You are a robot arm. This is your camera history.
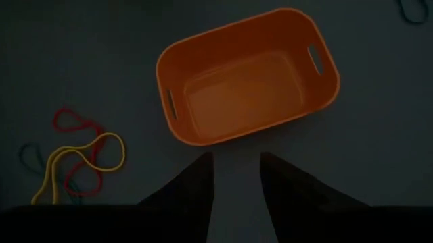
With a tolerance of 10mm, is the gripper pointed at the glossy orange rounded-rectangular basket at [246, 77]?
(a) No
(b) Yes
(a) No
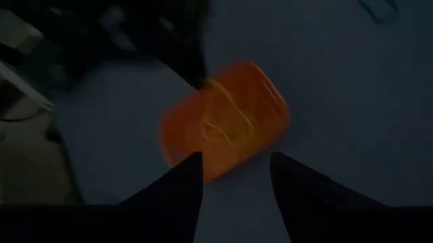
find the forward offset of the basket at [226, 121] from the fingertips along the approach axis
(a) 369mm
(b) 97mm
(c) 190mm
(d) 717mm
(c) 190mm
